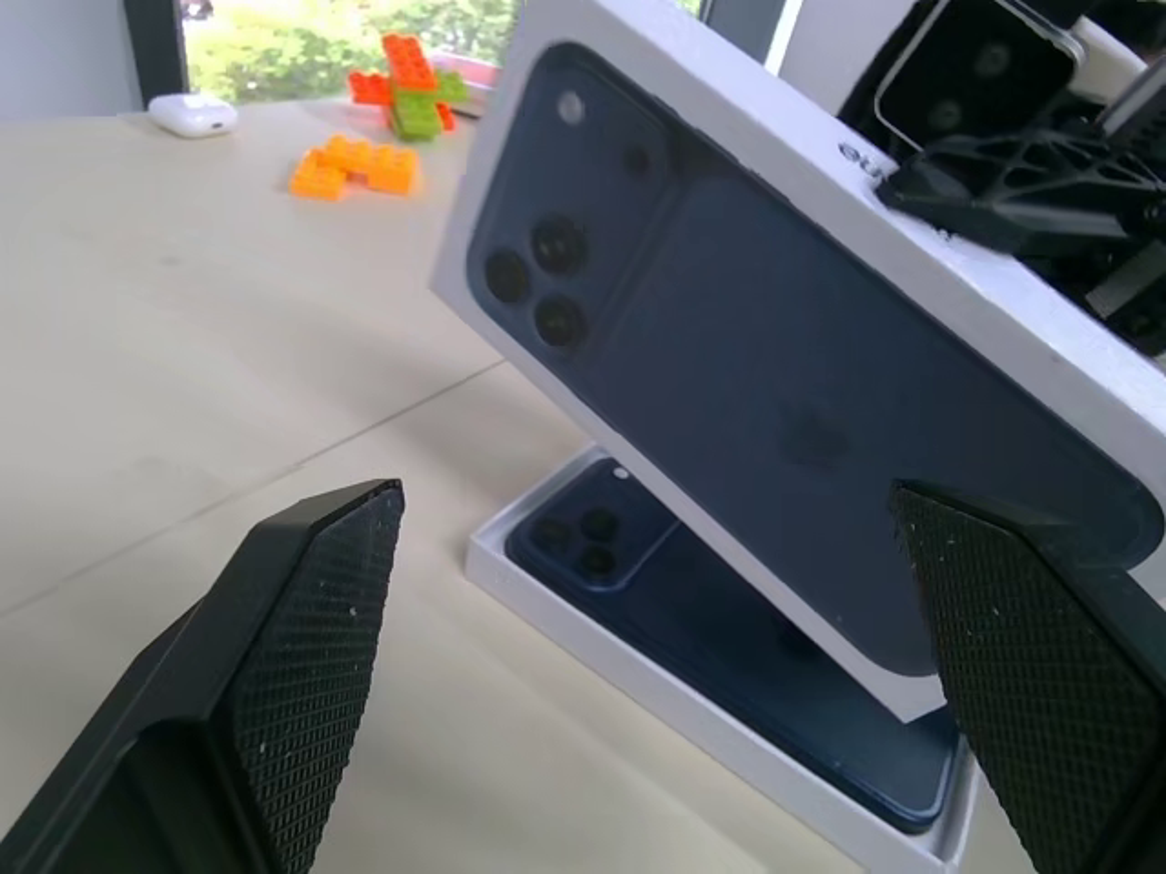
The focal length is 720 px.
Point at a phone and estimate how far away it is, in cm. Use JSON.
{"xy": [602, 545], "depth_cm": 25.2}
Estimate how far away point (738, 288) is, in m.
0.153
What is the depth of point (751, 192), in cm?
14.2
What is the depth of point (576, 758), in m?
0.205
